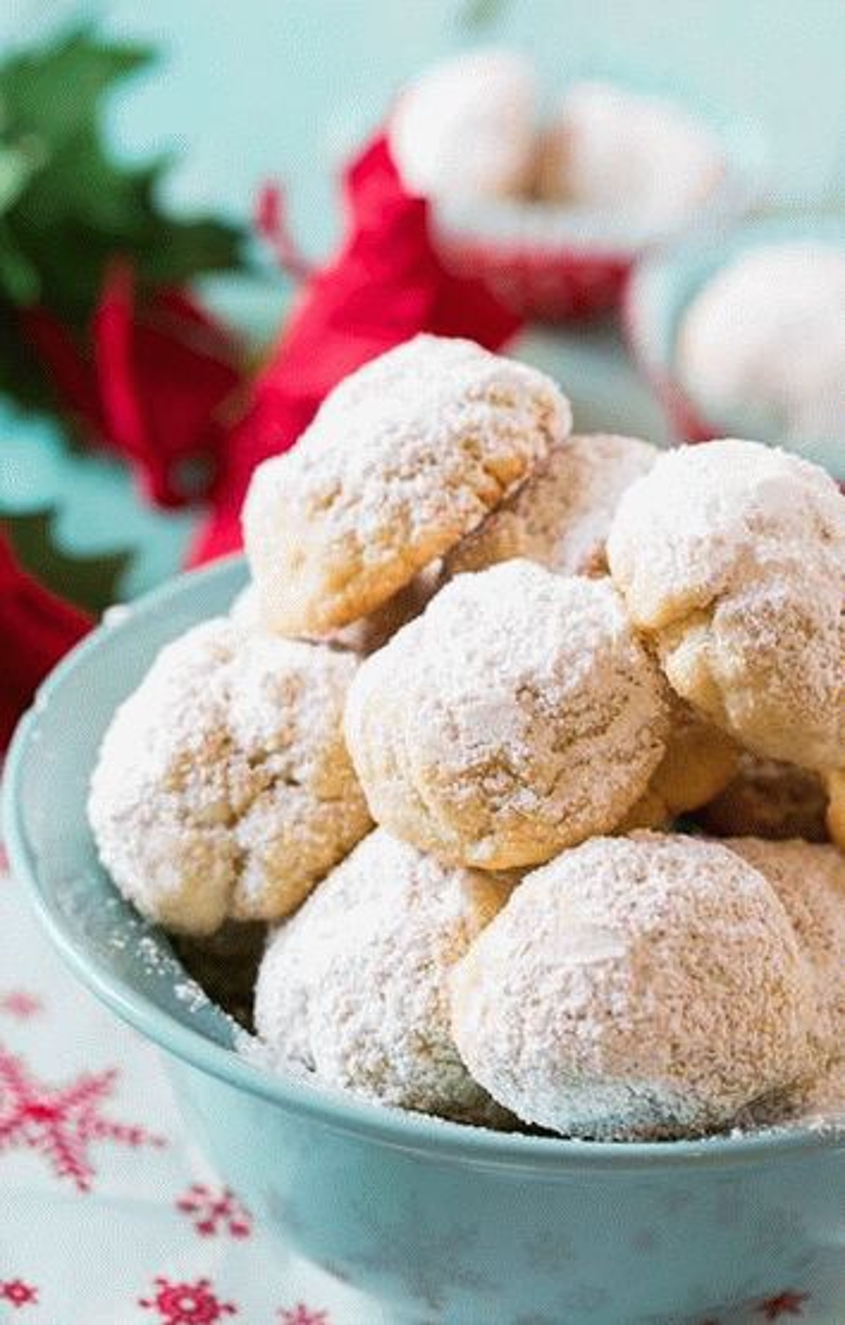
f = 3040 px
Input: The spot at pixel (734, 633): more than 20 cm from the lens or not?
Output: yes
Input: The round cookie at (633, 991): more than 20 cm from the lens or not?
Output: yes
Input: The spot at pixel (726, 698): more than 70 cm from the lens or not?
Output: no
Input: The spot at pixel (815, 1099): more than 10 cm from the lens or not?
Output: yes
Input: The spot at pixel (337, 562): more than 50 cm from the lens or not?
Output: no
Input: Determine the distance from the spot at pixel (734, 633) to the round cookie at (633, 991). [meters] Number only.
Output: 0.042
